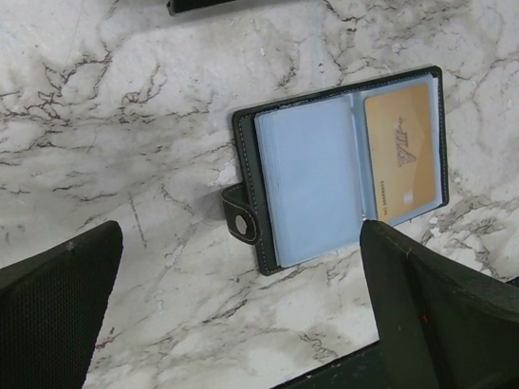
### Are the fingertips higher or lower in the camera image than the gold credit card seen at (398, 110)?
Lower.

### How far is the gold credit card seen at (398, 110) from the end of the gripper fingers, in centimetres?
About 16.4 cm.

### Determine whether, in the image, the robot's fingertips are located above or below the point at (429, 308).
Above.

